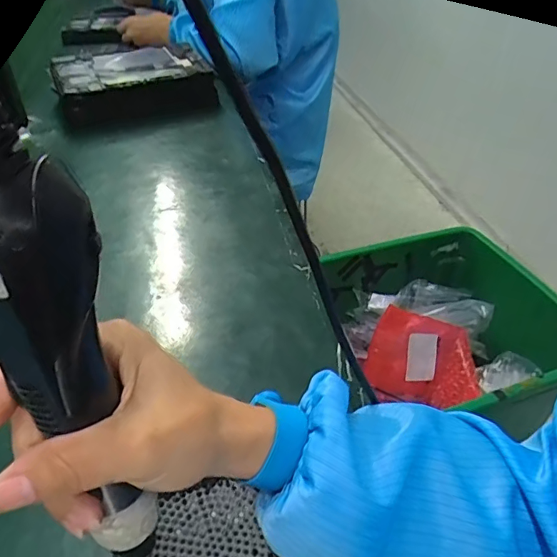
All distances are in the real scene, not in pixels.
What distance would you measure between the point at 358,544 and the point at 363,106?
1823 millimetres

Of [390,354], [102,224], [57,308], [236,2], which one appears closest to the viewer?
[57,308]

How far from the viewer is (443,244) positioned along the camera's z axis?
0.757 meters

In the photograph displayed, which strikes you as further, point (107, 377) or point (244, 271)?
point (244, 271)

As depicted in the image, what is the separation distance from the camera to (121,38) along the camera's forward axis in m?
1.036

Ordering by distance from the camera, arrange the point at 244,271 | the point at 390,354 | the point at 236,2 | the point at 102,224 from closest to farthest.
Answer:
the point at 244,271 → the point at 102,224 → the point at 390,354 → the point at 236,2

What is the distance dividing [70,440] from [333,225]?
144.2 cm

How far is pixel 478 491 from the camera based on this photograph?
27.4 centimetres

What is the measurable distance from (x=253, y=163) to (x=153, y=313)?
0.283 m

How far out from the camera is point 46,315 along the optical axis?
0.550ft

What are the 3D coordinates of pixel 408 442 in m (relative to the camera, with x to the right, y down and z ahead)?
(0.070, 0.089, 0.262)

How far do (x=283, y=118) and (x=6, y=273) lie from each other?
0.967 m

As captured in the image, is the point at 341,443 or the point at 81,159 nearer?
the point at 341,443

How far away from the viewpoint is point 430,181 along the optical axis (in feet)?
5.100

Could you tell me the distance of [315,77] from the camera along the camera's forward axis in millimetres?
1000

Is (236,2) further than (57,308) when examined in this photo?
Yes

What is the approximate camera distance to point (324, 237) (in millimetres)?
1624

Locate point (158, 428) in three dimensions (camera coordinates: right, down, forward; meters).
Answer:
(-0.050, 0.062, 0.199)

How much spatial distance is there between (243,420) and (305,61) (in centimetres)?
90.4

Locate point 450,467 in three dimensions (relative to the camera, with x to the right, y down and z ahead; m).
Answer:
(0.097, 0.106, 0.271)

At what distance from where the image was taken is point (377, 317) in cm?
77.0

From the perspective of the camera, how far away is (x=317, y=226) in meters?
1.604
